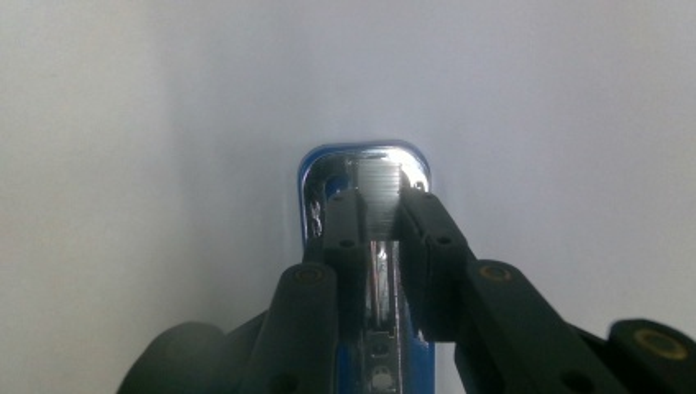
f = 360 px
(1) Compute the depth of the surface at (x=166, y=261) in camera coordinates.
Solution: about 6.5 inches
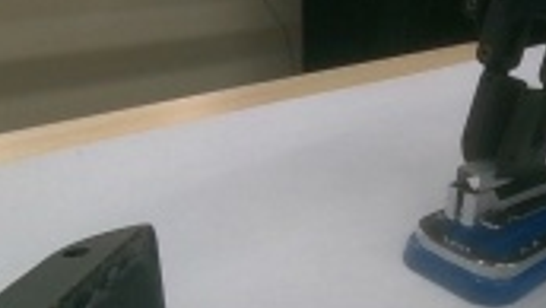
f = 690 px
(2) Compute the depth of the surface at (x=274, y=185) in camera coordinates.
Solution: about 14.5 inches
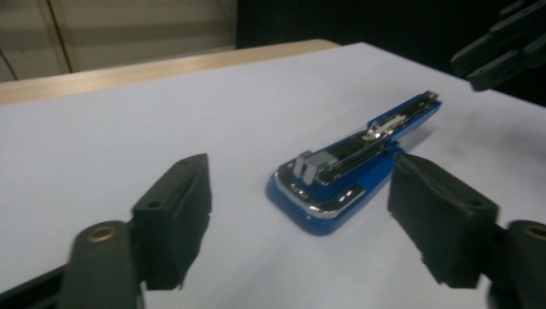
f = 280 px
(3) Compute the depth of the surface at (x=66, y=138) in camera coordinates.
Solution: about 8.4 inches
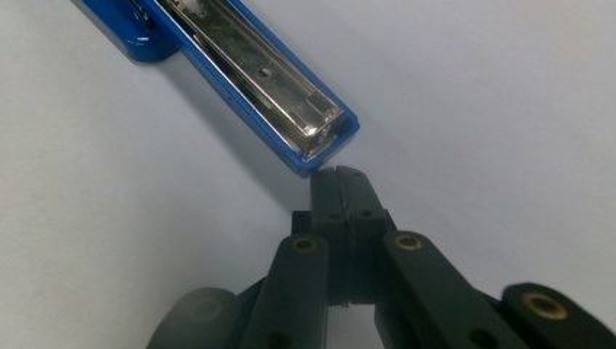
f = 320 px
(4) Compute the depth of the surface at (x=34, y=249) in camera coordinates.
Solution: about 4.2 inches
